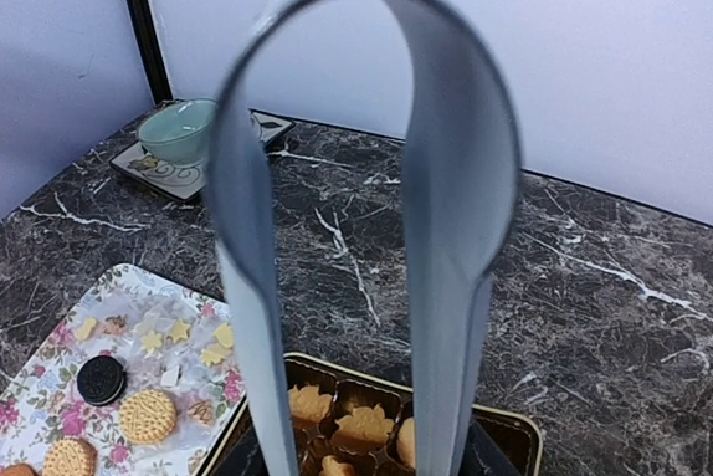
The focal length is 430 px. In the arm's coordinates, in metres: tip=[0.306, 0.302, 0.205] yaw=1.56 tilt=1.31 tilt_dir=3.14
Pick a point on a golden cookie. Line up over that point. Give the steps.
Golden cookie: pixel (147, 413)
Spot straight below the gripper: below the picture
Error right in the picture ≈ -0.170 m
Error up in the picture ≈ 0.076 m
Picture right, in the arm's axes = (cos(yaw), sin(yaw)) = (cos(1.56), sin(1.56)) = (0.011, 1.000)
Picture up, in the arm's axes = (-sin(yaw), cos(yaw)) = (-1.000, 0.011)
Move = error right * picture right + error up * picture up = -0.170 * (0.011, 1.000) + 0.076 * (-1.000, 0.011) = (-0.078, -0.169) m
New position = tip + move = (0.306, 0.302) + (-0.078, -0.169) = (0.228, 0.133) m
Distance to move = sqrt((-0.078)^2 + (-0.169)^2) = 0.186 m
Lined up already (within 0.02 m)? 0.186 >= 0.02, so no
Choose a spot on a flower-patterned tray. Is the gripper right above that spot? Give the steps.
Flower-patterned tray: pixel (40, 410)
Spot straight below the gripper: below the picture
Error right in the picture ≈ -0.294 m
Error up in the picture ≈ 0.065 m
Picture right, in the arm's axes = (cos(yaw), sin(yaw)) = (cos(1.56), sin(1.56)) = (0.011, 1.000)
Picture up, in the arm's axes = (-sin(yaw), cos(yaw)) = (-1.000, 0.011)
Move = error right * picture right + error up * picture up = -0.294 * (0.011, 1.000) + 0.065 * (-1.000, 0.011) = (-0.068, -0.293) m
New position = tip + move = (0.306, 0.302) + (-0.068, -0.293) = (0.238, 0.009) m
Distance to move = sqrt((-0.068)^2 + (-0.293)^2) = 0.301 m
Lined up (within 0.02 m)? 0.301 >= 0.02, so no
